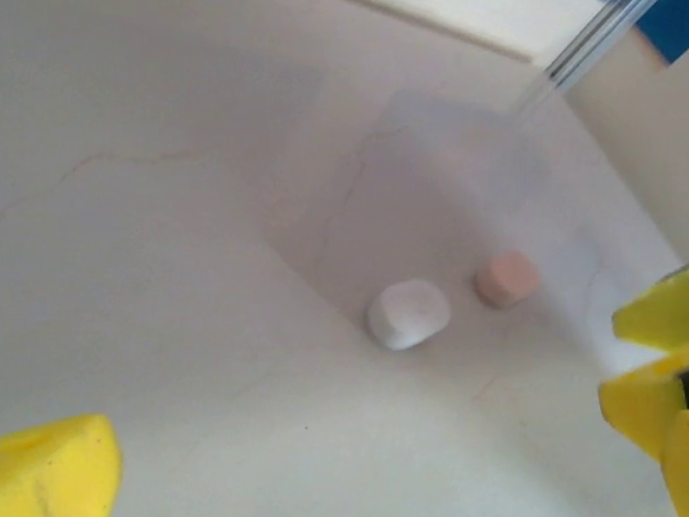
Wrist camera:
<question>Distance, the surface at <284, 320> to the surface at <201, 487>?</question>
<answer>106 millimetres.</answer>
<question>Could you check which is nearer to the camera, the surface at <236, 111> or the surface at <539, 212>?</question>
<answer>The surface at <236, 111>.</answer>
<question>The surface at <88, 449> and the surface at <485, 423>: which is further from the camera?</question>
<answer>The surface at <485, 423>.</answer>
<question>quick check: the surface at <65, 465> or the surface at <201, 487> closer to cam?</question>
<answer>The surface at <65, 465>.</answer>
